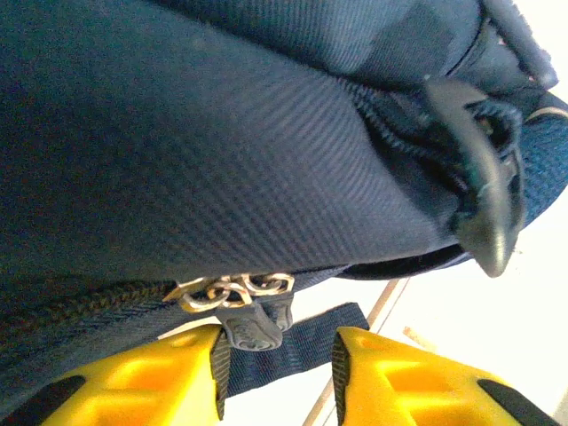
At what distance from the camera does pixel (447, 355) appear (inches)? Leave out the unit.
7.7
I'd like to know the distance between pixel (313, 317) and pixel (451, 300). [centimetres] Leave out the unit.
8.6
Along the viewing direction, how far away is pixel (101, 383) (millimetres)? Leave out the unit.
63
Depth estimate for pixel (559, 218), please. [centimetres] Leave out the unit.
26.2
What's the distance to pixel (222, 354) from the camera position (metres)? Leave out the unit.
0.090
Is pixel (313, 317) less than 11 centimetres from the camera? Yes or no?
No.
